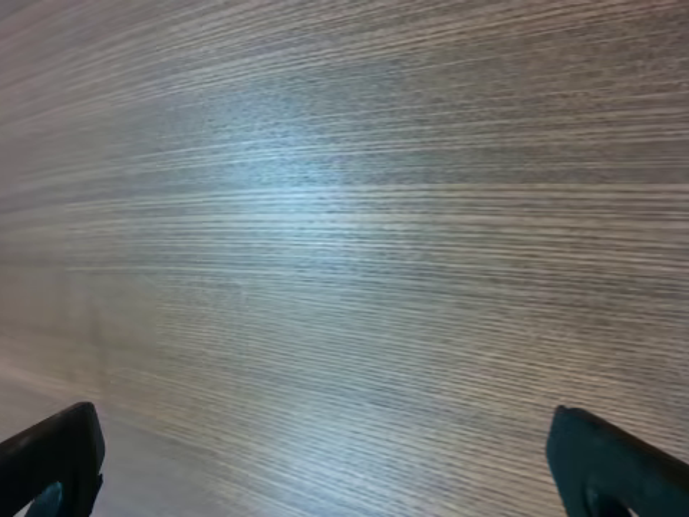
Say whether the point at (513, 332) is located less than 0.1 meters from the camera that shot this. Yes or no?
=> No
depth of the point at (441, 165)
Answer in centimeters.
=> The depth is 18.9 centimeters.
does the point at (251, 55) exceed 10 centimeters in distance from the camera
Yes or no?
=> Yes
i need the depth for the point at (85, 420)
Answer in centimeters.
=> Roughly 8.6 centimeters from the viewpoint.
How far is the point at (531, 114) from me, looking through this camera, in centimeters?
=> Maybe 17.1 centimeters.
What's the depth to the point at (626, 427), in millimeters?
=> It's 167 millimeters away.
